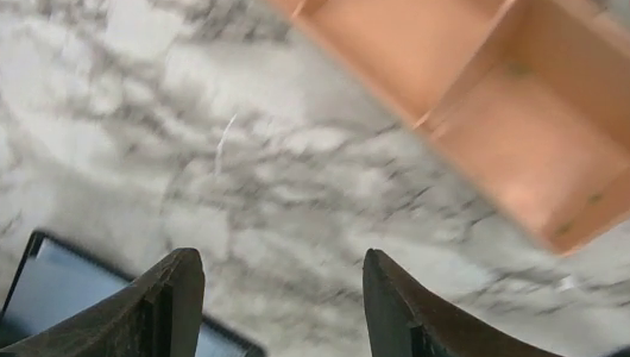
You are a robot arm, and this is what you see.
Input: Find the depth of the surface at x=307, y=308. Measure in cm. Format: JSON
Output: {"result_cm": 27.7}
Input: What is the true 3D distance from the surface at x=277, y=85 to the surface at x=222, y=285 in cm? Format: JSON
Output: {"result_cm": 11.7}
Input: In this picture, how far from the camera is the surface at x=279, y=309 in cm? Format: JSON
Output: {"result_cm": 28.1}
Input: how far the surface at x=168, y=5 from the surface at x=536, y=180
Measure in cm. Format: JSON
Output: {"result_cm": 22.9}
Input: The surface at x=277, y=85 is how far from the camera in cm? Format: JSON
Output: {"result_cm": 29.0}
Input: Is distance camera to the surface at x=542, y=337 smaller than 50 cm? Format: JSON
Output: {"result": true}
